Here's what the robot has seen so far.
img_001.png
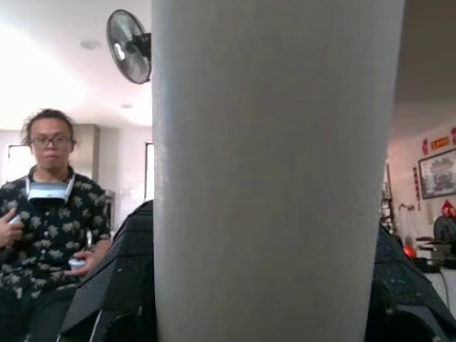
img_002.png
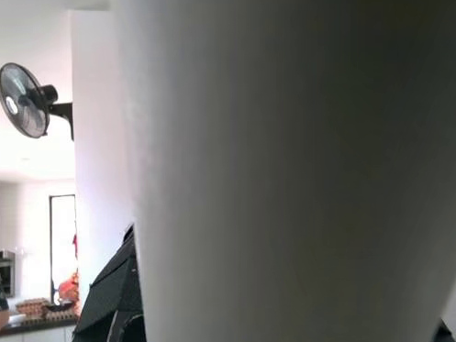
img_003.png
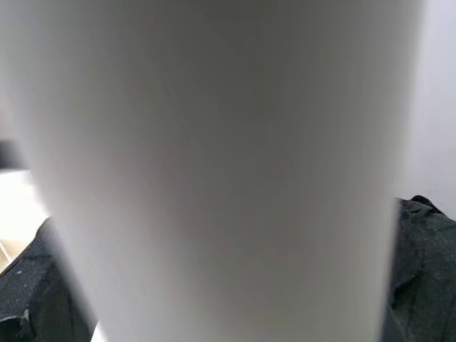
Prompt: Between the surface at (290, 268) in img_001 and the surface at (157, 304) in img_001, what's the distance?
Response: 2.3 cm

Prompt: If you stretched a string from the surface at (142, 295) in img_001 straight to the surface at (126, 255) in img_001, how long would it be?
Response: 0.9 cm

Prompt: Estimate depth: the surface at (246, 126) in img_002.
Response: 4.6 cm

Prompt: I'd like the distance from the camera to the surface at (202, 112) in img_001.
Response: 5.4 cm

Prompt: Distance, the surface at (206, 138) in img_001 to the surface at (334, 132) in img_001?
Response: 1.8 cm

